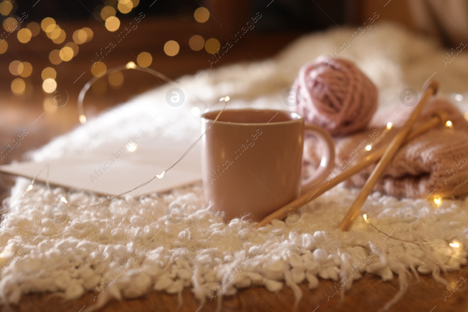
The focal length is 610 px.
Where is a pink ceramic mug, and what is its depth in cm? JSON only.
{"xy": [258, 160], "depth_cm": 47.0}
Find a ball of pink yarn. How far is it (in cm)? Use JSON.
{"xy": [335, 96], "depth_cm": 58.2}
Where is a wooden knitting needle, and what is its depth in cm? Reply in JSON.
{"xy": [349, 172], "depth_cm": 51.8}
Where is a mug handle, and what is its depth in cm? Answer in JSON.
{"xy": [325, 159], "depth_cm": 53.0}
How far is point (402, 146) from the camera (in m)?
0.54
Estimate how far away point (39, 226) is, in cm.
46.0
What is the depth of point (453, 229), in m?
0.47
